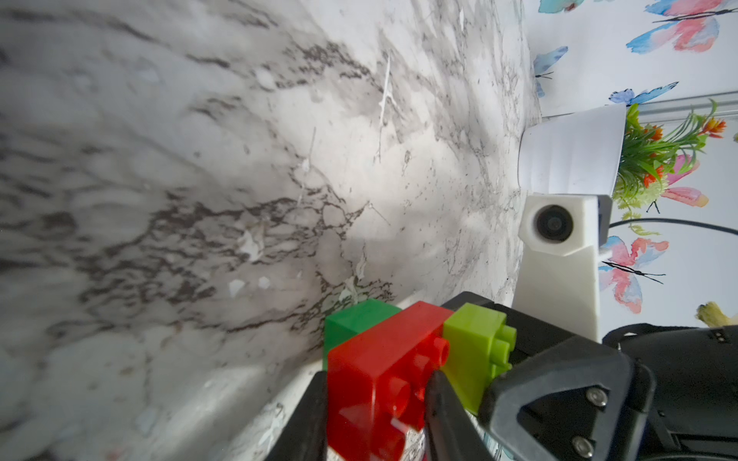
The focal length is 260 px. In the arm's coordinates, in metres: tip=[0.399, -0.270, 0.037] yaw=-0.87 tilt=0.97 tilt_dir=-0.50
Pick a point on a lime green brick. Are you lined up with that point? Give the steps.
Lime green brick: pixel (480, 338)
Going straight down, the gripper lands at: (328, 357)
Gap right in the image ≈ 0.024 m
Gap up in the image ≈ 0.015 m
Image right, in the arm's axes = (cos(yaw), sin(yaw)) = (cos(-0.87), sin(-0.87)) = (0.645, -0.764)
Image up, in the arm's axes = (-sin(yaw), cos(yaw)) = (0.764, 0.645)
Move = gap right × image right + gap up × image up = 0.024 × (0.645, -0.764) + 0.015 × (0.764, 0.645) = (0.027, -0.009) m
Goal = tip + move = (0.399, -0.270) + (0.027, -0.009) = (0.426, -0.279) m
Distance to move = √(0.027² + (-0.009)²) = 0.028 m
Lined up (within 0.02 m)? 0.028 ≥ 0.02, so no
